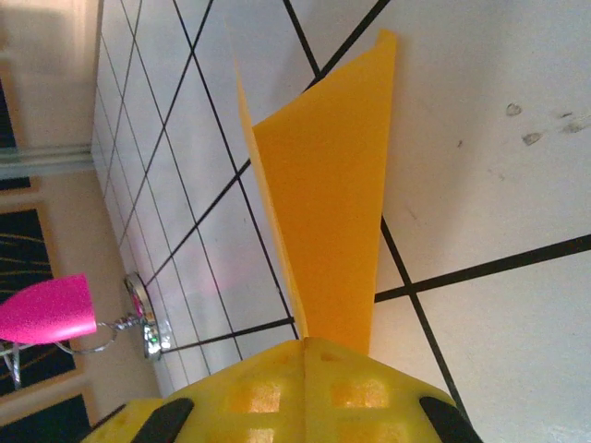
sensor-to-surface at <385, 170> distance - 144 mm.
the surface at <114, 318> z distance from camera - 684 mm.
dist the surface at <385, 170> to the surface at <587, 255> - 71 mm.
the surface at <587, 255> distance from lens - 96 mm.
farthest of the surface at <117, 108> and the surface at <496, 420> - The surface at <117, 108>.
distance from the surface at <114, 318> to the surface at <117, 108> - 409 mm.
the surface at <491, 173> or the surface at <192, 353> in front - The surface at <491, 173>.
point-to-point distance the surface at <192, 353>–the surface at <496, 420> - 356 mm.
